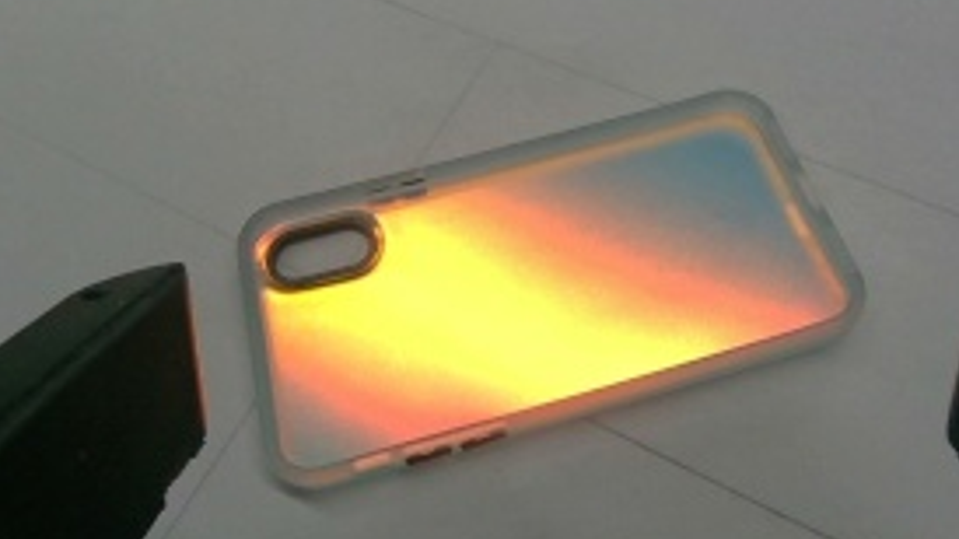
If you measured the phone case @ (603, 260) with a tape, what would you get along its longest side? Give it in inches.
6.1
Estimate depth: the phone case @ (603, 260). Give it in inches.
7.9
